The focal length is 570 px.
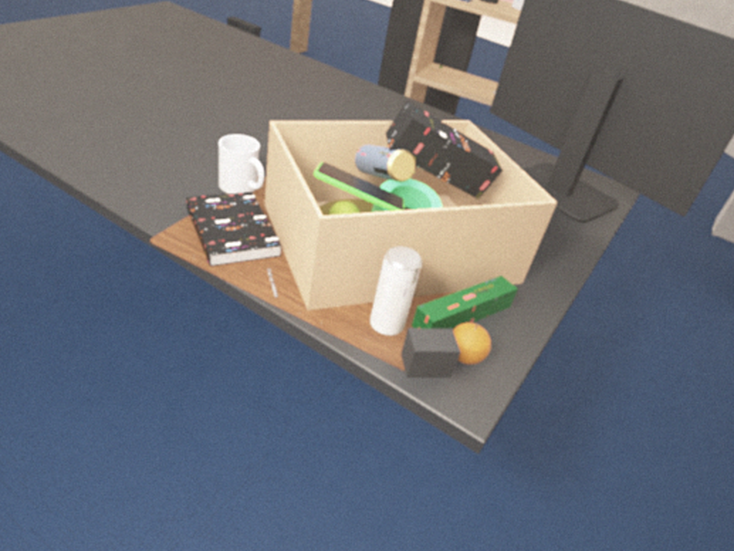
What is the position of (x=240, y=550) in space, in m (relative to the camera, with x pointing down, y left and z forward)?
(0.635, 0.292, 1.326)

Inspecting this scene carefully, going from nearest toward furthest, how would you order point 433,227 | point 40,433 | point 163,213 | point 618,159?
point 433,227 < point 163,213 < point 618,159 < point 40,433

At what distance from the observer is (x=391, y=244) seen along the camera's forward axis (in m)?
0.859

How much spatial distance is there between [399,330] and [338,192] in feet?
1.229

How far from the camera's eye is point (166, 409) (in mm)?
1587

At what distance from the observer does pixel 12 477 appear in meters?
1.367

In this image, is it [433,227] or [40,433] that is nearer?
[433,227]

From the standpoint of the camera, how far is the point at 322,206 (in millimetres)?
1085

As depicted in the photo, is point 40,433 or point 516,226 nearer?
point 516,226

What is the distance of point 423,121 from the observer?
0.944 meters

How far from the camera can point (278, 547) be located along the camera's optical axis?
1346 millimetres

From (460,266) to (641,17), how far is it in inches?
24.32

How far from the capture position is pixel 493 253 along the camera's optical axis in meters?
0.953

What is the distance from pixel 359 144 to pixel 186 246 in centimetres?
36.9

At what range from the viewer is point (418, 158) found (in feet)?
3.186

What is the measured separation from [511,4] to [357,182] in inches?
45.36

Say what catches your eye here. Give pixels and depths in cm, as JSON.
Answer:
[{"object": "can", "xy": [395, 290], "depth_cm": 81.1}, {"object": "mug", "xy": [239, 165], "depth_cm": 106.8}, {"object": "box", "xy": [466, 306], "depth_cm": 88.9}]

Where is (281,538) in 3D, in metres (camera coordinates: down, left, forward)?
(0.625, 0.202, 1.362)
